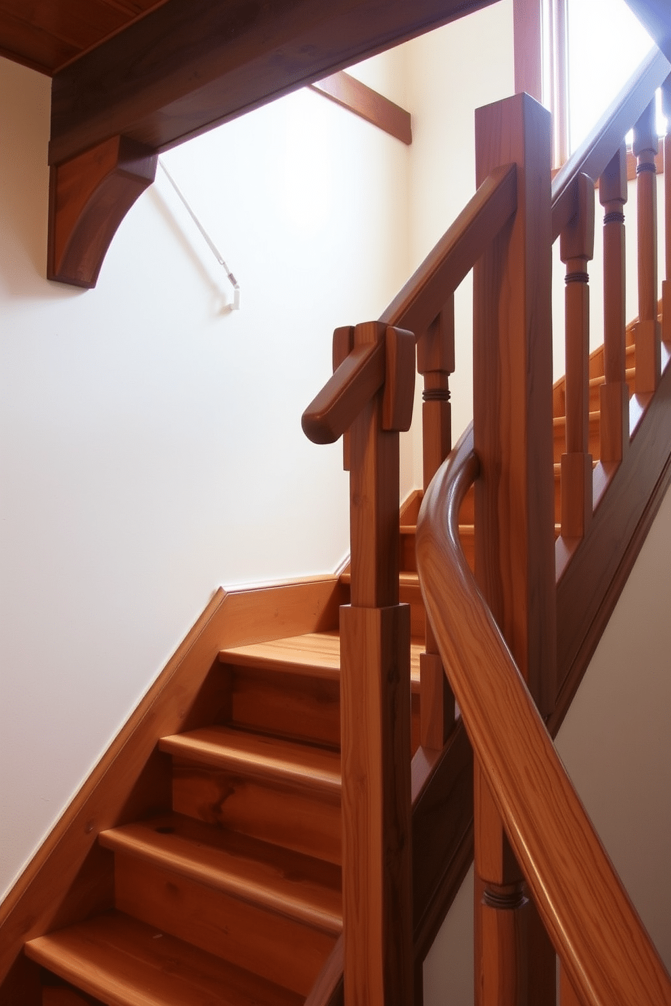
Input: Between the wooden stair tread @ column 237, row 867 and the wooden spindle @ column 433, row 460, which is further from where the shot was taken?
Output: wooden stair tread
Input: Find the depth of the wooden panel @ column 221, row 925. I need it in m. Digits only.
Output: 3.07
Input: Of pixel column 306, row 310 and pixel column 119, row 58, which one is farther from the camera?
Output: pixel column 306, row 310
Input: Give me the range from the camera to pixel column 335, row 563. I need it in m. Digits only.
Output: 4.31
